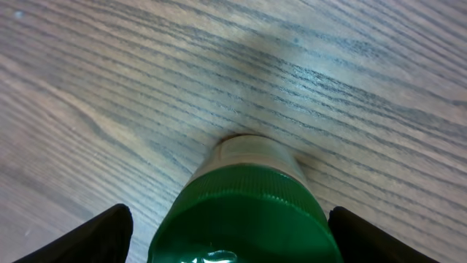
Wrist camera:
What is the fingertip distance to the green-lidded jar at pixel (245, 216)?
roughly 1.0 in

